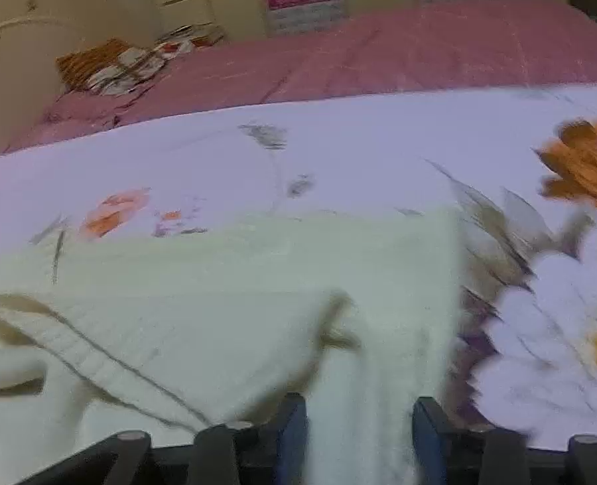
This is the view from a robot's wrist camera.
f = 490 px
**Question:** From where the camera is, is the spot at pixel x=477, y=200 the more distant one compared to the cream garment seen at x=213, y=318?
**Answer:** Yep

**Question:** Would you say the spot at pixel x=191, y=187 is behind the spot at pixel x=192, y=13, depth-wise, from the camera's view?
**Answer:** Nope

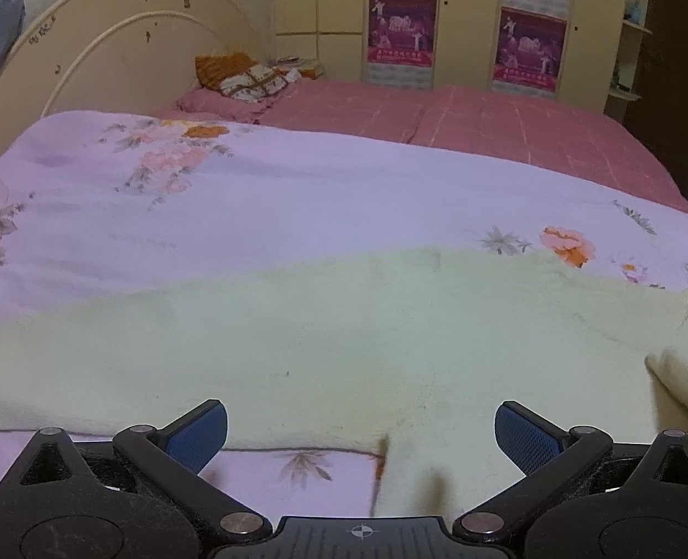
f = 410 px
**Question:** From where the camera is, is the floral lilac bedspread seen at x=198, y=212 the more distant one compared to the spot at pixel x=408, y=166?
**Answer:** Nope

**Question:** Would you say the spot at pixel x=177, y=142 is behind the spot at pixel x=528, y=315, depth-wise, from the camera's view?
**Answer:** Yep

